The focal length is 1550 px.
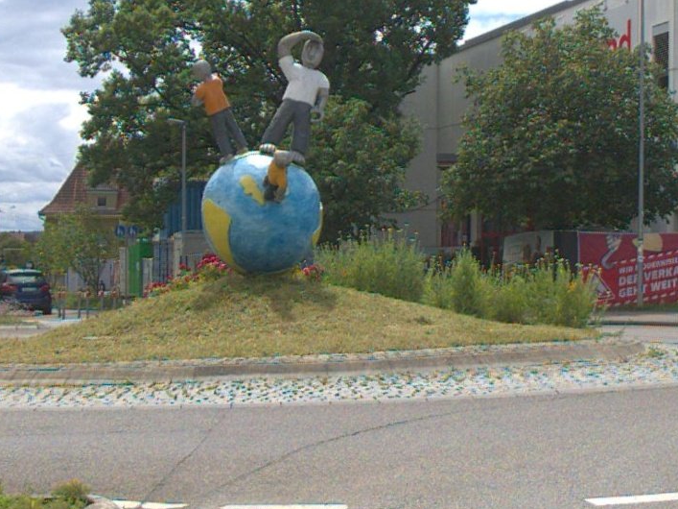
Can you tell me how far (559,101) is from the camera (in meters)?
40.5

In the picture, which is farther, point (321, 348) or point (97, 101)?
point (97, 101)

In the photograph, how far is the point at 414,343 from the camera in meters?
19.3

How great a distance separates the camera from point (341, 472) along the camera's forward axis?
1097 cm

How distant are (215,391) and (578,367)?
464 cm

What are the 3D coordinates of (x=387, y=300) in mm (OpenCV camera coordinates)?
(734, 644, 22970)

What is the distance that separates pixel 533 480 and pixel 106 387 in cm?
811

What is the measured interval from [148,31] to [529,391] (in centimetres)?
4175

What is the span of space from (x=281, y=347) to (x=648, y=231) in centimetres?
3291

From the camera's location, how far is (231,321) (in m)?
21.0

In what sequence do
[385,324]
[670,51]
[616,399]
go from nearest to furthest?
1. [616,399]
2. [385,324]
3. [670,51]

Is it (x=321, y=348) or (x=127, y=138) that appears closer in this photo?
(x=321, y=348)

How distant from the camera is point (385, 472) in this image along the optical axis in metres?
10.9

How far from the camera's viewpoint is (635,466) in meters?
11.1

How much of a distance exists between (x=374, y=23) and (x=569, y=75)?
19295 mm

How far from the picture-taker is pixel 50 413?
15208 millimetres

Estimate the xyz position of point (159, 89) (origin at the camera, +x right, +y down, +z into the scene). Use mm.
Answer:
(-6907, -6064, 60160)

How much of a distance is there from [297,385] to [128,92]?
4305 cm

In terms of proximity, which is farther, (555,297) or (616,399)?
(555,297)

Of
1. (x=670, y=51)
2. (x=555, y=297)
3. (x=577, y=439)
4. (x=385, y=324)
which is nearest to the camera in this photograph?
(x=577, y=439)

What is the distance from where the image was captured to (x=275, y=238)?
23113 mm

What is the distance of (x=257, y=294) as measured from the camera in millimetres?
22307

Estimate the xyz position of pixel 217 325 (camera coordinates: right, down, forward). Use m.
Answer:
(-1.64, 0.90, 20.98)
